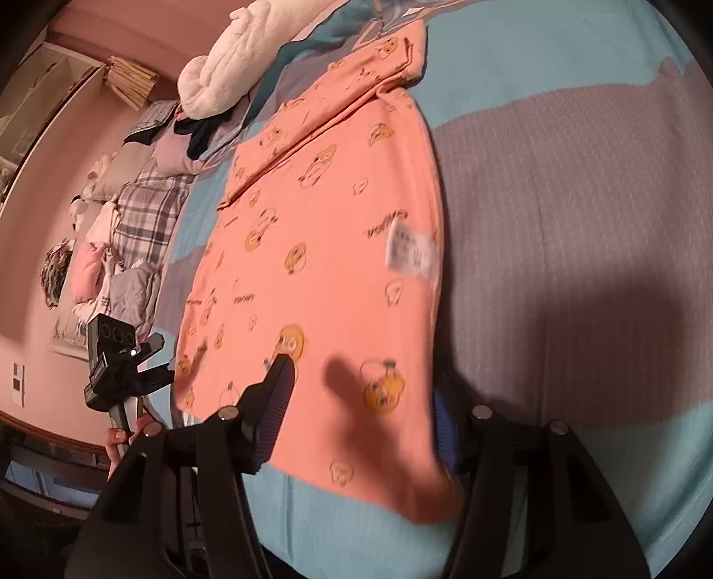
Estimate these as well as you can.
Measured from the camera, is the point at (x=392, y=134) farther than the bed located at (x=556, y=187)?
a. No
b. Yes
b
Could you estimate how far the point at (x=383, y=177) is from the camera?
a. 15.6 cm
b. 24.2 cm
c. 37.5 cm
a
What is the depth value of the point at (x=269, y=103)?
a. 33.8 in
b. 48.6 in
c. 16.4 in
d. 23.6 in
c
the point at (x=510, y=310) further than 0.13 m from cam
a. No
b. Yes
a
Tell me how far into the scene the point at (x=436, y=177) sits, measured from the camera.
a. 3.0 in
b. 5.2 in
b
